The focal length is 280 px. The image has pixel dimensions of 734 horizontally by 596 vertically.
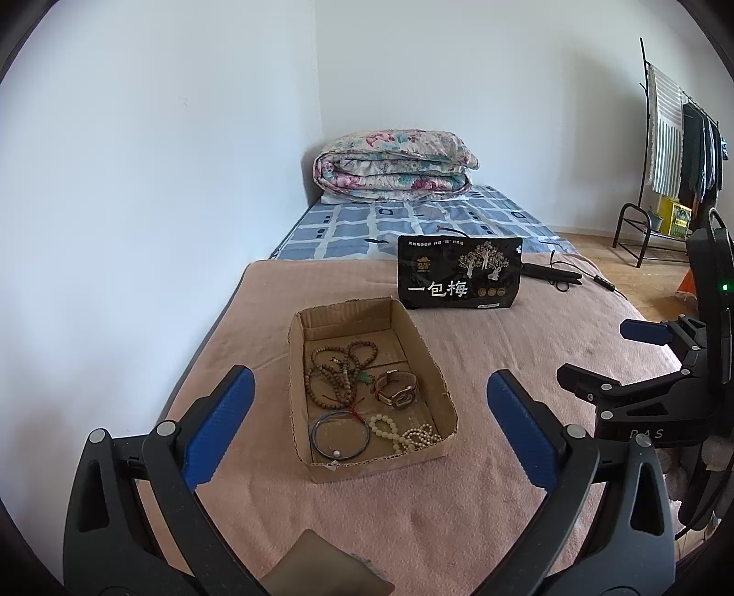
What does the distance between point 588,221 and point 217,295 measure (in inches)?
95.19

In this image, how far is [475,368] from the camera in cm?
39.6

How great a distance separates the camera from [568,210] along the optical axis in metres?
1.67

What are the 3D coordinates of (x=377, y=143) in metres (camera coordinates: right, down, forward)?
(0.038, -0.621, 1.102)

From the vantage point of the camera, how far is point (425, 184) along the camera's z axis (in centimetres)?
120.7

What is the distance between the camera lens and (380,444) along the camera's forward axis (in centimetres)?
30.1

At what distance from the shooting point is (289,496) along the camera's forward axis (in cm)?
24.6

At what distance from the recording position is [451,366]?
406 mm

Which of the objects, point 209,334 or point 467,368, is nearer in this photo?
point 467,368

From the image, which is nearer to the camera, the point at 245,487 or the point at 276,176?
the point at 245,487

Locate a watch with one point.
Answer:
(396,390)

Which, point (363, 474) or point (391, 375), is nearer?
point (363, 474)

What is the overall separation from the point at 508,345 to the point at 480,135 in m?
1.54

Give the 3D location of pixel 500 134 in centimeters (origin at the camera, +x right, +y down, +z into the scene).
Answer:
(83.1, -96.8, 144.7)

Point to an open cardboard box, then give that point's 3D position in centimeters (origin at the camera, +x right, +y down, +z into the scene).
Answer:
(432,369), at (8.1, 10.2, 33.9)

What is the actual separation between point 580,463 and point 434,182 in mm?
1296

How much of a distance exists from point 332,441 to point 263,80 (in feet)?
3.08

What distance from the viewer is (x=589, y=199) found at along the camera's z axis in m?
1.59

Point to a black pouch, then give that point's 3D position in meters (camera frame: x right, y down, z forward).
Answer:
(458, 277), at (0.167, -0.020, 0.504)

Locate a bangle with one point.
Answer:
(341, 433)

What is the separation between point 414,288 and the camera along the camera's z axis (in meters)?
0.51
